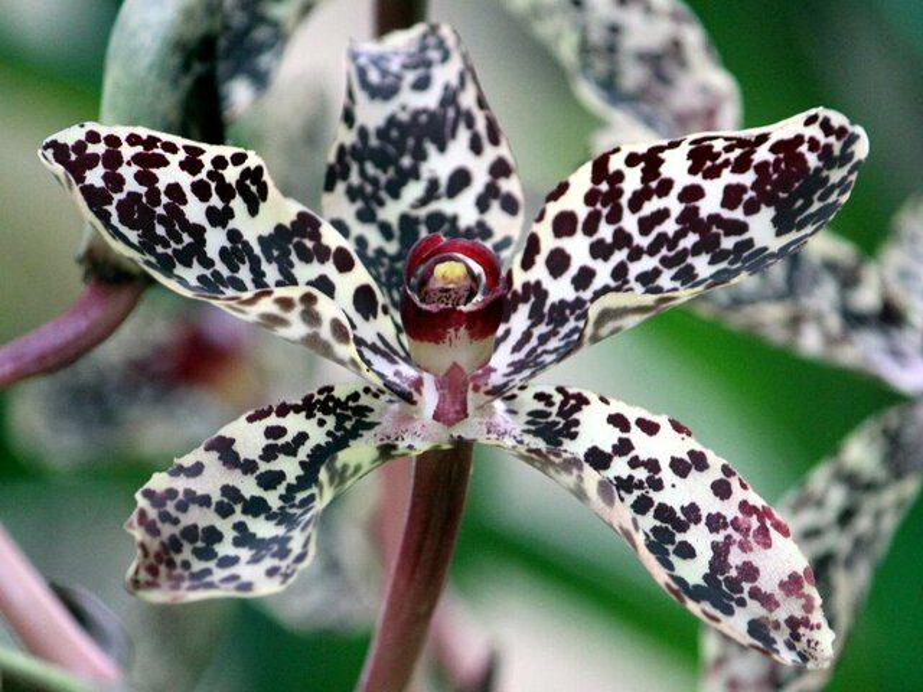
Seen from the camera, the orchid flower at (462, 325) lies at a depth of 20 centimetres.
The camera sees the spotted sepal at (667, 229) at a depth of 20 centimetres.
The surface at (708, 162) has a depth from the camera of 20 centimetres.
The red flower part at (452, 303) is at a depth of 21 centimetres.
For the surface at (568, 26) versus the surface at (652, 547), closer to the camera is the surface at (652, 547).
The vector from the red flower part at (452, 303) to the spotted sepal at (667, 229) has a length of 2 centimetres.
